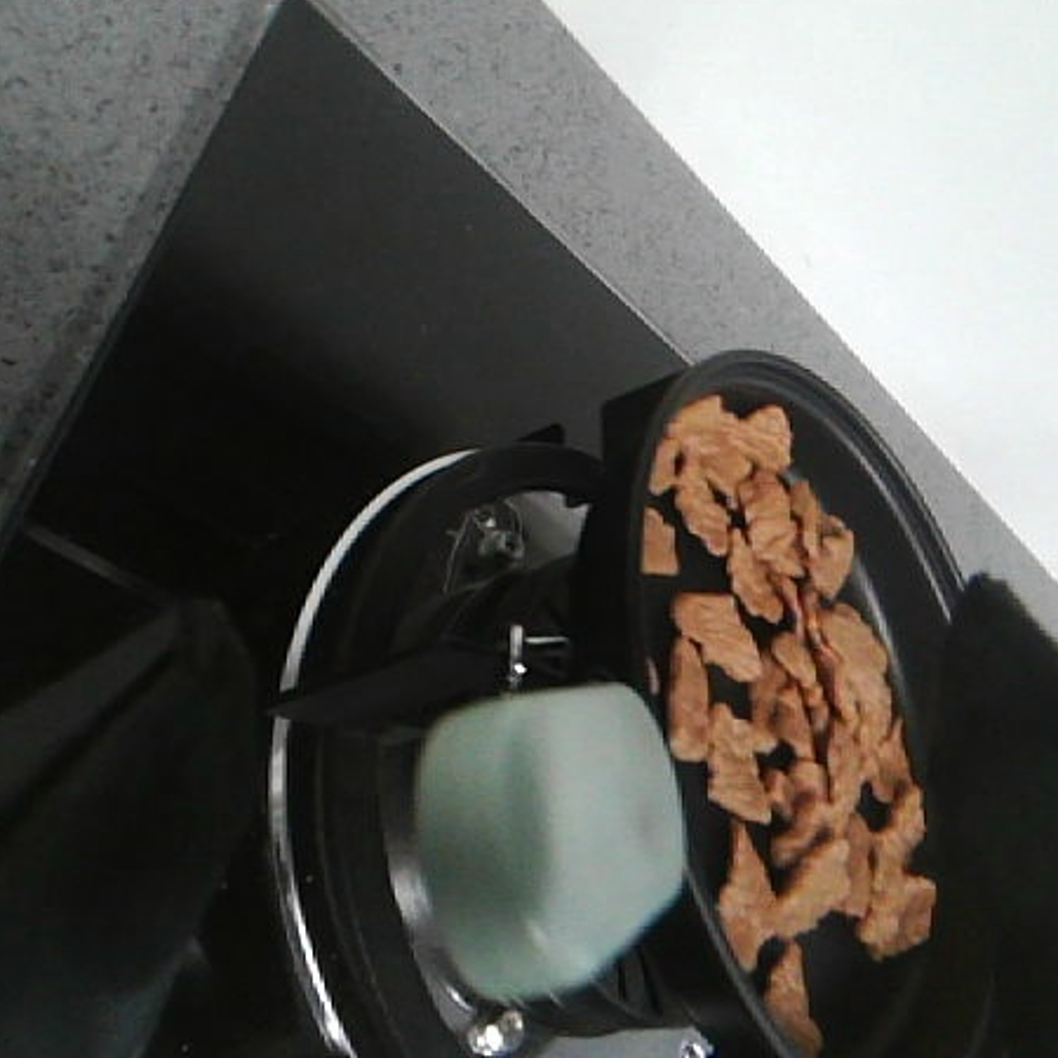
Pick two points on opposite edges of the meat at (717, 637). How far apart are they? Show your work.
Real span ~ 2.2 cm
Edge pixels: (696, 593), (739, 680)
Apparent span = sqrt((739 - 696)**2 + (680 - 593)**2) = 97 px
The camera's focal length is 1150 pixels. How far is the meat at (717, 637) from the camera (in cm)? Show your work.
Distance from the camera = focal length * real span / apparent span = 1150 * 2.2 / 97 = 26.1 cm
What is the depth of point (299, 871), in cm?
22.7
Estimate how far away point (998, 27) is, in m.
0.409
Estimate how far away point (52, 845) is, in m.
0.073
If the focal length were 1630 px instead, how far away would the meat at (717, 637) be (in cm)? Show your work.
Distance from the camera = focal length * real span / apparent span = 1630 * 2.2 / 97 = 37.0 cm
